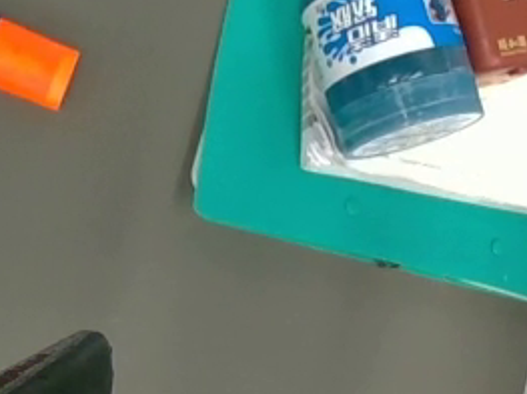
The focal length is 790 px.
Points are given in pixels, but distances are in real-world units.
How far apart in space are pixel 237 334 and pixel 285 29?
0.479 ft

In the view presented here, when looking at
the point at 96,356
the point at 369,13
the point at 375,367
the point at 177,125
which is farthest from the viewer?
the point at 375,367

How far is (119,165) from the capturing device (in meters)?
0.35

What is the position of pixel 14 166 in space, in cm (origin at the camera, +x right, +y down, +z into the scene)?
(-10.0, -1.2, 33.7)

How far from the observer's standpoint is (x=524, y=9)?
0.35 meters

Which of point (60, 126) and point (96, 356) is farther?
point (60, 126)

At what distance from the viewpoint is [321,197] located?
0.37 meters

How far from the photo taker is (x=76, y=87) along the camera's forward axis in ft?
1.14

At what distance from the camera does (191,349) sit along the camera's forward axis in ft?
1.17

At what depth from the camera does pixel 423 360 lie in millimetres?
399

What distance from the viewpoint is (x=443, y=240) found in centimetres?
38.7

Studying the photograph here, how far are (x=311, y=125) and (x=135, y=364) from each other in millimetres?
132

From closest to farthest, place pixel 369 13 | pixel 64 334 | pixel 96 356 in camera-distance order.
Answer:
pixel 96 356 < pixel 369 13 < pixel 64 334

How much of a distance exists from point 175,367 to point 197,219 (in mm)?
67

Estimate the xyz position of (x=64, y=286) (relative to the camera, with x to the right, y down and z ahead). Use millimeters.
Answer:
(-82, 38, 341)

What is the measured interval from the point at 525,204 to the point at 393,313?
9.0 cm

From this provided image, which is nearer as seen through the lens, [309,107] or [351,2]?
[351,2]

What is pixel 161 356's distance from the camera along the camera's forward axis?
353 mm

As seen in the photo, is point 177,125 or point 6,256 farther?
point 177,125

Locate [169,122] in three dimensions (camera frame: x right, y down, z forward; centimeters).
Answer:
(-4.1, -3.3, 36.1)

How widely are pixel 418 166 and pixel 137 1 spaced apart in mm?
149

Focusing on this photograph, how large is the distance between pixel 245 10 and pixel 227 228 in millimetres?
102

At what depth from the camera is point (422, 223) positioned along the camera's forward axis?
38.3 centimetres
